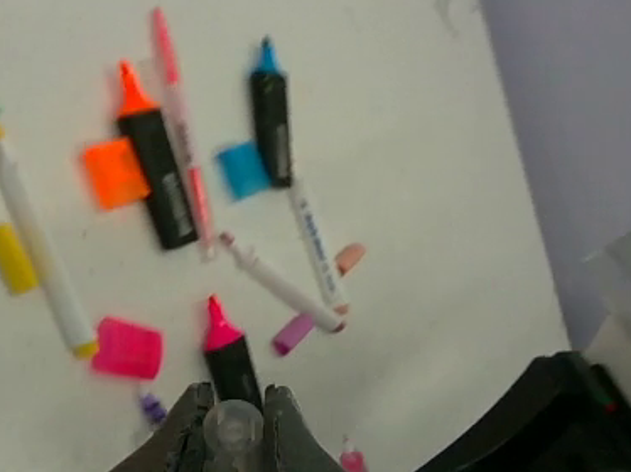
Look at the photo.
> How much distance separates the camera from the small translucent cap at (233,422)?
Looking through the camera, the small translucent cap at (233,422) is about 11.7 centimetres away.
> Give me the depth of the white pen at (43,245).
The white pen at (43,245) is at a depth of 29.3 centimetres.
> Which is further off, the blue-tipped highlighter at (270,125) or the yellow cap at (7,257)?
Between the blue-tipped highlighter at (270,125) and the yellow cap at (7,257), the more distant from the lens is the blue-tipped highlighter.
> So which is further, the orange cap at (115,174) or the blue cap at (243,171)?
Between the orange cap at (115,174) and the blue cap at (243,171), the one lying at greater depth is the blue cap.
> the depth at the orange-tipped highlighter at (161,182)?
The distance between the lens and the orange-tipped highlighter at (161,182) is 34.3 centimetres.
